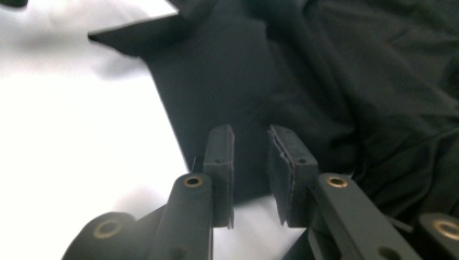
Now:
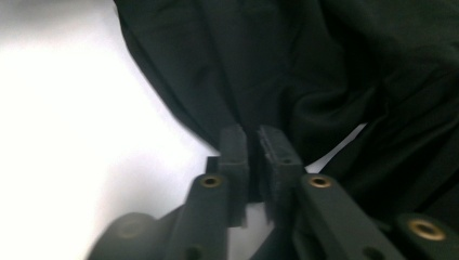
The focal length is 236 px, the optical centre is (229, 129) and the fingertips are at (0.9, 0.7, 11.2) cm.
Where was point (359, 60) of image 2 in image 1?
[343, 119]
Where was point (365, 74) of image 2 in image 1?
[348, 133]
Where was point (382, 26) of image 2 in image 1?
[362, 90]
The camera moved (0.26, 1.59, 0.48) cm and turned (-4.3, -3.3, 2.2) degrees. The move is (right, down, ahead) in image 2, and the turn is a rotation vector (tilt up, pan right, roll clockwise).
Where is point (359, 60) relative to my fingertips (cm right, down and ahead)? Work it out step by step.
Same point in image 1: (343, 119)
Lens distortion: small
Without the rotation = (343, 119) rotated by (4.3, 3.3, -2.2) degrees = (360, 96)
Disparity in y = 96 - 60 = 36 px
Pixels from centre = 96 - 129 = -33 px
Depth = (focal length · move down - pixels from centre · move ahead) / disparity = (236 · 1.59 - (-33) · 0.48) / 36 = (375.24 - (-15.84)) / 36 = 391.08 / 36 = 10.9 cm
Right of the camera = (x - centre x) · depth / focal length = (359 - 229) · 10.9 / 236 = 6.0 cm
Down from the camera = (y - centre y) · depth / focal length = (60 - 129) · 10.9 / 236 = -3.2 cm
From the fingertips = (right, down, depth) - fingertips = (6.0, -3.2, 10.9) - (0.9, 0.7, 11.2) = (5.1, -3.9, -0.3) cm
Would closing now pinch that exact spot? no
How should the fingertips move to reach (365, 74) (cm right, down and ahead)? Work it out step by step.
Same point in image 1: (348, 133)
Lens distortion: small
Without the rotation = (348, 133) rotated by (4.3, 3.3, -2.2) degrees = (366, 110)
Disparity in y = 110 - 74 = 36 px
Pixels from centre = 110 - 129 = -19 px
Depth = (focal length · move down - pixels from centre · move ahead) / disparity = (236 · 1.59 - (-19) · 0.48) / 36 = (375.24 - (-9.12)) / 36 = 384.36 / 36 = 10.7 cm
Right of the camera = (x - centre x) · depth / focal length = (365 - 229) · 10.7 / 236 = 6.2 cm
Down from the camera = (y - centre y) · depth / focal length = (74 - 129) · 10.7 / 236 = -2.5 cm
From the fingertips = (right, down, depth) - fingertips = (6.2, -2.5, 10.7) - (0.9, 0.7, 11.2) = (5.3, -3.2, -0.5) cm
Would closing now pinch that exact spot? no
